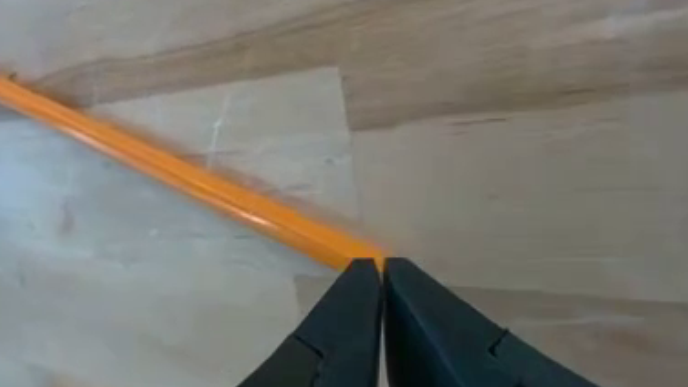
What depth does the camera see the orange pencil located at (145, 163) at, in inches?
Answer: 5.8
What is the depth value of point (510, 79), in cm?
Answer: 9.6
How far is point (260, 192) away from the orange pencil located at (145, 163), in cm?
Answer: 3.5
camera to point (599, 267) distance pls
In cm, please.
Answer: 9.5
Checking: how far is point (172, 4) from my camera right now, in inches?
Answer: 5.2
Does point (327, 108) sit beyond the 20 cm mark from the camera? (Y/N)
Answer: N.
